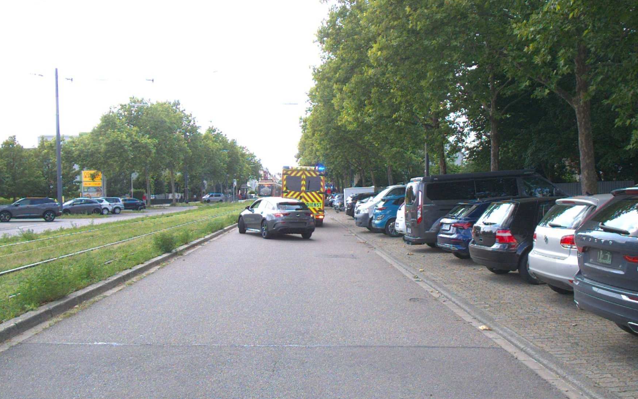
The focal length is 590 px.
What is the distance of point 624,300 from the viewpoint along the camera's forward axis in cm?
527

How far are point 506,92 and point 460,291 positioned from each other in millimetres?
19971

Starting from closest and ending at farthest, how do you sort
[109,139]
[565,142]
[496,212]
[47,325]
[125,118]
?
[47,325], [496,212], [565,142], [109,139], [125,118]

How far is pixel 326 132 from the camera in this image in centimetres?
5791

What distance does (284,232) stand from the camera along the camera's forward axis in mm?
21097

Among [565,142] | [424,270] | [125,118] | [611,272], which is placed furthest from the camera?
[125,118]

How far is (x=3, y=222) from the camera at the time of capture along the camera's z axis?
1545 inches

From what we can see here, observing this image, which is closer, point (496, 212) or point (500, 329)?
point (500, 329)

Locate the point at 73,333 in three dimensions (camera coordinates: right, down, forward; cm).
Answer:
(-272, 141, 662)

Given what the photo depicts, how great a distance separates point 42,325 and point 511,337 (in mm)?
5410

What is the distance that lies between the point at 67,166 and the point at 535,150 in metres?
44.3

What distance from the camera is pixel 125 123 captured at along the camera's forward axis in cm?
7190

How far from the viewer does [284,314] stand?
7.82 meters

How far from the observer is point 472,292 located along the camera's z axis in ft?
30.9

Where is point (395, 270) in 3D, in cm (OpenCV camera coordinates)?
(168, 147, 1290)

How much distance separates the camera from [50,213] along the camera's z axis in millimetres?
40414

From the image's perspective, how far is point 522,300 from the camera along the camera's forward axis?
866 cm

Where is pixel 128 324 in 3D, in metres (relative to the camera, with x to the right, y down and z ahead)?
(-2.30, 1.43, 7.21)

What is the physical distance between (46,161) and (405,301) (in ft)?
199

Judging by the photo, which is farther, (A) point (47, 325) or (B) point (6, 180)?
(B) point (6, 180)

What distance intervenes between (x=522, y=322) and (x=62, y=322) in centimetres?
569

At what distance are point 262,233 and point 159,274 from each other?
12938mm

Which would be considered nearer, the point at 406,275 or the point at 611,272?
the point at 611,272
